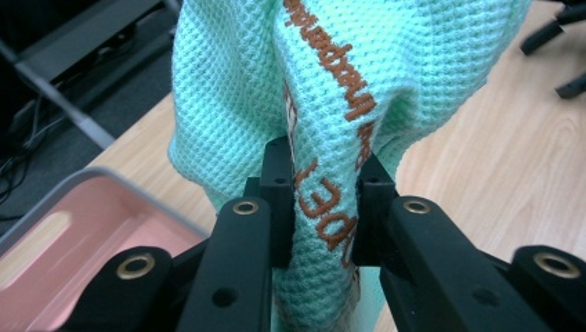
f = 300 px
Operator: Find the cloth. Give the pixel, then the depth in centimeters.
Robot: x=360, y=76, 7.4 cm
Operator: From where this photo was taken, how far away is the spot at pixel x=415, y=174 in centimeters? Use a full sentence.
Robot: The camera sees the spot at pixel x=415, y=174 at a depth of 31.7 cm.
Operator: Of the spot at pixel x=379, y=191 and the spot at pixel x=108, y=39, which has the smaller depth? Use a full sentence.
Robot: Between the spot at pixel x=379, y=191 and the spot at pixel x=108, y=39, the one more in the foreground is the spot at pixel x=379, y=191.
